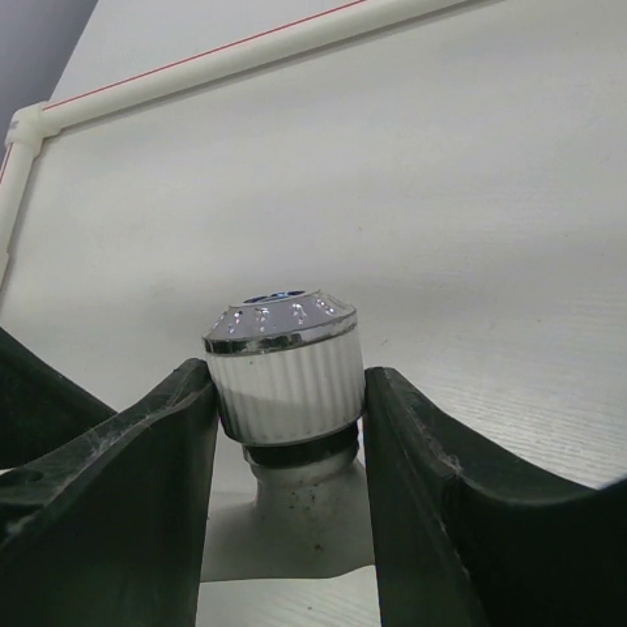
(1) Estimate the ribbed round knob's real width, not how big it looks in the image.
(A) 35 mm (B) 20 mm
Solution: A
